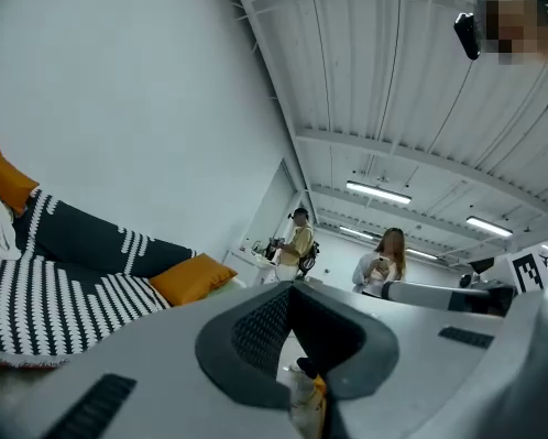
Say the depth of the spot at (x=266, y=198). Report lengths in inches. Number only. 116.0
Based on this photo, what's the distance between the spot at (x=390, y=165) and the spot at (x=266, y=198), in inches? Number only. 85.1
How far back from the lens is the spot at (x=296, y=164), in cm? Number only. 319.8
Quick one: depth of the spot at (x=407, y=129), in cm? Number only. 142.4
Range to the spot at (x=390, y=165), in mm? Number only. 2133
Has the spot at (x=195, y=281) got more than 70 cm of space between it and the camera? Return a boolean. true
